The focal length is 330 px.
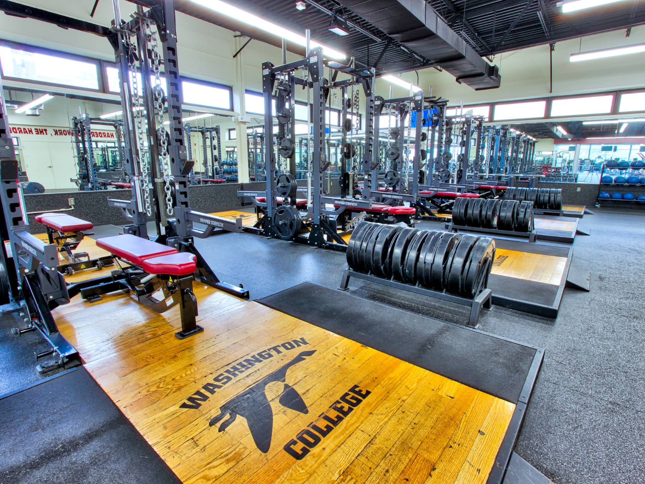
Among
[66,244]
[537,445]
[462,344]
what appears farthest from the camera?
[66,244]

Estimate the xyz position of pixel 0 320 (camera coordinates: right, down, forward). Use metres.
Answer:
(-2.25, 0.55, 2.31)

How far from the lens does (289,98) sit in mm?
4718

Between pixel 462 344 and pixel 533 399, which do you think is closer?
pixel 533 399

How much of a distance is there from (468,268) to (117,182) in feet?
29.5

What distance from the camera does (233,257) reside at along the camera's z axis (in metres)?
3.95

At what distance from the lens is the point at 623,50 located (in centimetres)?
667

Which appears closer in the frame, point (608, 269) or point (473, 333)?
point (473, 333)

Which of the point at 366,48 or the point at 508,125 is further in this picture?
the point at 508,125

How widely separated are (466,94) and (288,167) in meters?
7.98

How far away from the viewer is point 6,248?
6.92 ft

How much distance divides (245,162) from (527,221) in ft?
19.8

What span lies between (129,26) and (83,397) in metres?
2.74

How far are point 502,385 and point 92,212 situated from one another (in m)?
6.45

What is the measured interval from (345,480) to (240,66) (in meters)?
8.28

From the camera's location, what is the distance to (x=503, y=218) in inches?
180

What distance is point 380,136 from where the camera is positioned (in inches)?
426

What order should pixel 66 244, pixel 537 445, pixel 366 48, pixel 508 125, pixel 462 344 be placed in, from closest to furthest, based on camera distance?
pixel 537 445 < pixel 462 344 < pixel 66 244 < pixel 366 48 < pixel 508 125

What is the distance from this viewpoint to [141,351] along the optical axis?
6.25 feet

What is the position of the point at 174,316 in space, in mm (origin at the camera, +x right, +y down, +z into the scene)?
(-1057, 527, 2354)

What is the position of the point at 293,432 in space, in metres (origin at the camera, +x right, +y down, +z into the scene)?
(-0.12, 0.76, 1.33)

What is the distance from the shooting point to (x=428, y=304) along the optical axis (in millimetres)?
2685

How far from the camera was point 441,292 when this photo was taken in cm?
240
